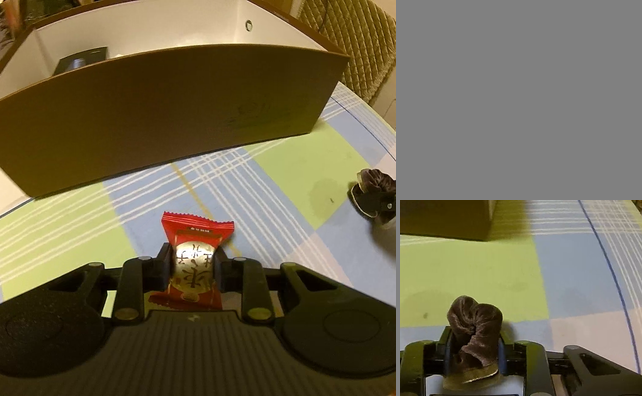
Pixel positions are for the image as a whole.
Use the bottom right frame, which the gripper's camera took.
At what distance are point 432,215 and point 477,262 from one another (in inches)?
2.57

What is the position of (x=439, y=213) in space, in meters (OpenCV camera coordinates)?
(-0.076, -0.081, 0.198)

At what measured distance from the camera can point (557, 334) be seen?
0.186 meters

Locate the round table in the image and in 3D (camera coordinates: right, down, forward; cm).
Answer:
[462,265], at (-5.6, -3.2, 21.4)

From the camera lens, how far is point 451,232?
0.221 metres

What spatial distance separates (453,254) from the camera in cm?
22.0

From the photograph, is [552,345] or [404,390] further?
[552,345]

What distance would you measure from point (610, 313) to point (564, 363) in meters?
0.126

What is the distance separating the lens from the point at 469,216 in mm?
200

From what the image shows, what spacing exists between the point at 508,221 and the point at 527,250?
4.7 cm

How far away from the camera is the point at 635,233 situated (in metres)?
0.254

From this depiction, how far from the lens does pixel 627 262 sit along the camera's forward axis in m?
0.229

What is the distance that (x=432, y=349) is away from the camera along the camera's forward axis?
94 millimetres

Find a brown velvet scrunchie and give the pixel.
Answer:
(475, 329)

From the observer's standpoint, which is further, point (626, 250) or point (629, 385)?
point (626, 250)

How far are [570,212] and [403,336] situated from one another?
22.9 centimetres

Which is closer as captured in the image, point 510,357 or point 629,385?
point 629,385

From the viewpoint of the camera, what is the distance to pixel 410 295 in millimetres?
193

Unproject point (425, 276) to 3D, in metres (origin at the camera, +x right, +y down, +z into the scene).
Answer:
(-0.091, -0.021, 0.205)
